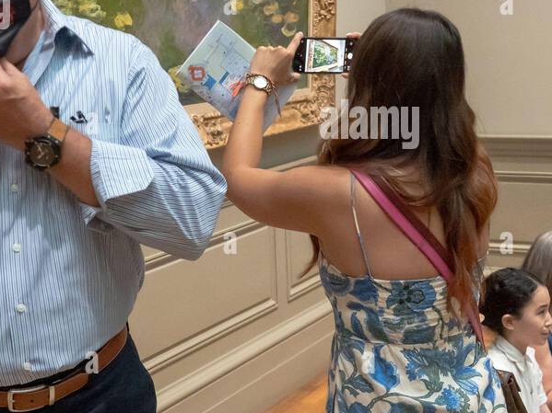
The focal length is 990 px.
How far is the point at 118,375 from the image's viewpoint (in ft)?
6.15

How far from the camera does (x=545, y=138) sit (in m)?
5.56

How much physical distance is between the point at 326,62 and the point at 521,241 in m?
3.91

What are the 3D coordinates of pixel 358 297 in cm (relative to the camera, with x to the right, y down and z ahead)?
(17, 19, 201)

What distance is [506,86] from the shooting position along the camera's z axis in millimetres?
5649

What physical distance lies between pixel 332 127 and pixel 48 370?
307 cm

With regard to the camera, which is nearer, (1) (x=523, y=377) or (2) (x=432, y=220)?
(2) (x=432, y=220)

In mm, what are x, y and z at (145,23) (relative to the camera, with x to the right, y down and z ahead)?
(-487, -688, 3746)

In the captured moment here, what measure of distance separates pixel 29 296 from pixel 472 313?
905 millimetres

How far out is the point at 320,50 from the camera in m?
2.18

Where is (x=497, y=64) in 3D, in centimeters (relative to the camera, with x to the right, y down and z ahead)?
(129, -83, 565)

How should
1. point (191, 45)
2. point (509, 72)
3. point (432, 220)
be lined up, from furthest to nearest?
point (509, 72) → point (191, 45) → point (432, 220)

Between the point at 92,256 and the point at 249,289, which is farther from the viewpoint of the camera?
the point at 249,289

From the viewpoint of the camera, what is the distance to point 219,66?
7.19 feet

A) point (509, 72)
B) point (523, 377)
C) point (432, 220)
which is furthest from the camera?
point (509, 72)

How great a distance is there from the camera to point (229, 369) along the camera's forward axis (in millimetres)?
4450

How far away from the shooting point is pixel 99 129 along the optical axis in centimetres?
181

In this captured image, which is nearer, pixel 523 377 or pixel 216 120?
pixel 523 377

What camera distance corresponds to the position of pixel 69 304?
1.76 metres

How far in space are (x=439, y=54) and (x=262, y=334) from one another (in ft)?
9.91

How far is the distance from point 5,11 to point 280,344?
11.1 ft

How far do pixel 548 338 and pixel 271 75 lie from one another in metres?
2.00

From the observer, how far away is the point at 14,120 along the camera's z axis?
5.21 ft
